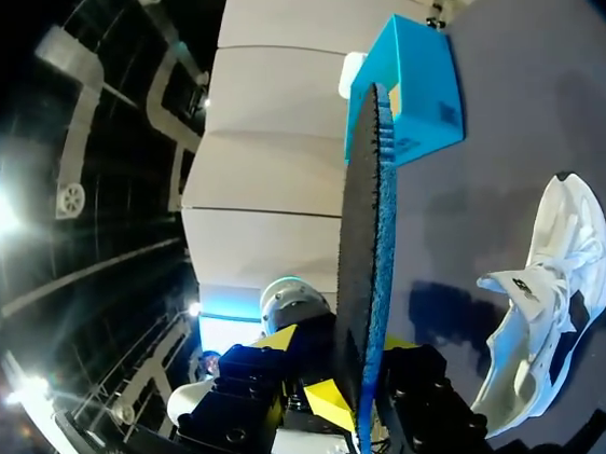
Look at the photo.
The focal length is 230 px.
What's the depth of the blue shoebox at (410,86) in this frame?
~0.30m
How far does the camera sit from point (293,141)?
~1.81m
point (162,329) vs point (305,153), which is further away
point (162,329)
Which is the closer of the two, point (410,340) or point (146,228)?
point (410,340)
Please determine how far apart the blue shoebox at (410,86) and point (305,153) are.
~1.52m
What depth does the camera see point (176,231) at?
~5.48m
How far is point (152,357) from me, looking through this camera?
~4.17m
